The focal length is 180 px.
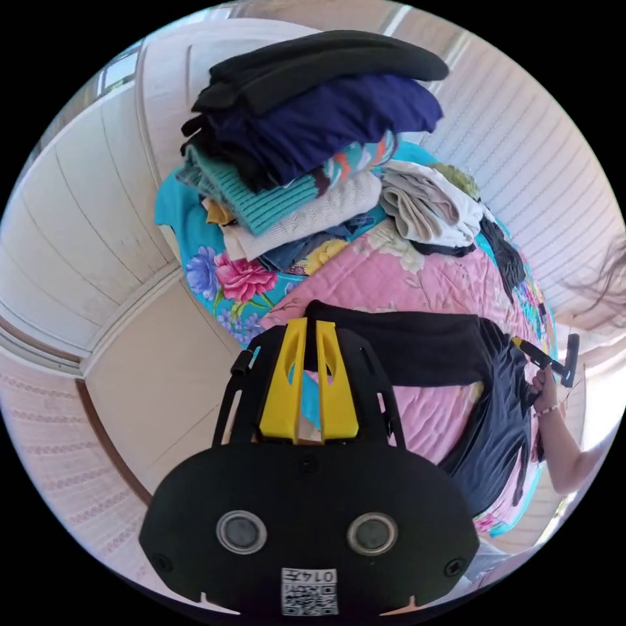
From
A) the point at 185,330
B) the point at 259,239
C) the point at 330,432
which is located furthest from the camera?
the point at 185,330

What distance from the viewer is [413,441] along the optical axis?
0.293 meters

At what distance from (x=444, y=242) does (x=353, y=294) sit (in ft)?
1.171

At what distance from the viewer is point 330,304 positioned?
336 millimetres

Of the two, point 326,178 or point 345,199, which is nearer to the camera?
point 326,178

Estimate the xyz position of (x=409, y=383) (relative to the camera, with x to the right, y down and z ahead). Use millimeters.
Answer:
(176, 117, 309)

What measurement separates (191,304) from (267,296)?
2.855 feet

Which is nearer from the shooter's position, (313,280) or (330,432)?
(330,432)

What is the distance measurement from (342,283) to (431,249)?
33.0 centimetres

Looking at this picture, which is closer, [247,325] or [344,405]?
[344,405]

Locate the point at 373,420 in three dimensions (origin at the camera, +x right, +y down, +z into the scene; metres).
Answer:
(0.023, 0.039, 0.064)

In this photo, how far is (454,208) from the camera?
0.309 metres

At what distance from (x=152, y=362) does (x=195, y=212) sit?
908mm

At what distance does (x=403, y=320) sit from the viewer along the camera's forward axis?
1.098 ft

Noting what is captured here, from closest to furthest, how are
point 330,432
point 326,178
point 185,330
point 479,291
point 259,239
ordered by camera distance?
point 330,432
point 326,178
point 259,239
point 479,291
point 185,330

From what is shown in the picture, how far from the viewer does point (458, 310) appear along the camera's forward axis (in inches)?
16.24

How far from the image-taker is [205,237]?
351 mm

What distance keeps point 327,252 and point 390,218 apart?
280mm

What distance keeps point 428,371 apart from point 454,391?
115mm

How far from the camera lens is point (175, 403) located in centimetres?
75.8

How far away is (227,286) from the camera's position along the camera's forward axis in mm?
350

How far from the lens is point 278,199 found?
21.1 cm

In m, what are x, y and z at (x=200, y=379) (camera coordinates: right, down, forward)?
(-0.603, 0.311, 0.829)
